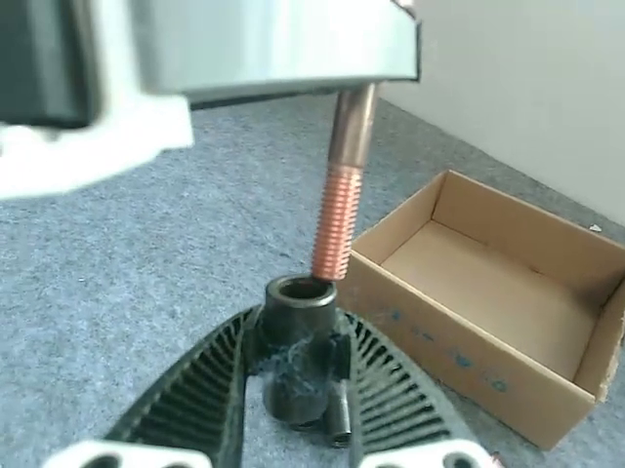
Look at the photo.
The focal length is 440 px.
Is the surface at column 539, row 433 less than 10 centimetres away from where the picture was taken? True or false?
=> False.
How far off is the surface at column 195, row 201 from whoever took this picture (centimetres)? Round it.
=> Roughly 39 centimetres.
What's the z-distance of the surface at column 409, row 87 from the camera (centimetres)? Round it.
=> Roughly 56 centimetres.
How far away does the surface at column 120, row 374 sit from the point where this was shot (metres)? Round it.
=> Roughly 0.25 metres.
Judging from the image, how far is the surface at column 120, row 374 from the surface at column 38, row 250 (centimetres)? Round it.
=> Roughly 13 centimetres.
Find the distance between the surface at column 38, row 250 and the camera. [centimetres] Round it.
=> Roughly 32 centimetres.
